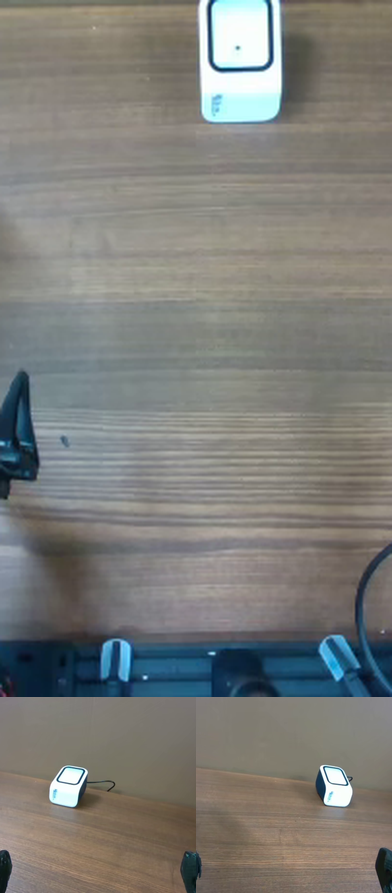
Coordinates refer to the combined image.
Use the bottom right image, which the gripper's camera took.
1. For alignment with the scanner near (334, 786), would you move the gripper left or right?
right
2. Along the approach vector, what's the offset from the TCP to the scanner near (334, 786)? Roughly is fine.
403 mm
